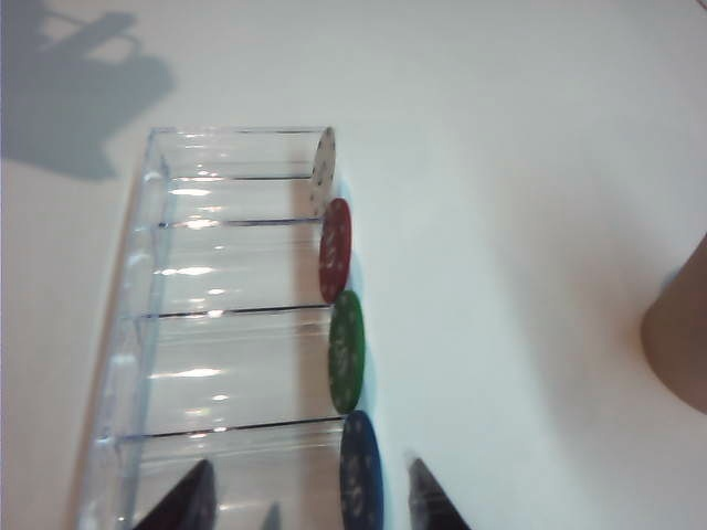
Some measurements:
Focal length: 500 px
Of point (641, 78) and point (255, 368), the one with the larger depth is point (641, 78).
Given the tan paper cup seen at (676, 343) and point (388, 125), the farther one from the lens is point (388, 125).
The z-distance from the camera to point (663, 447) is 17.2 centimeters.
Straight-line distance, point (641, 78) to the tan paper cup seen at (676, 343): 20.4 centimeters.
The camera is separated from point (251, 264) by 19.9 centimeters.
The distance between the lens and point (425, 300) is 19.8 centimeters.
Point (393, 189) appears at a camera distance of 23.4 centimeters.
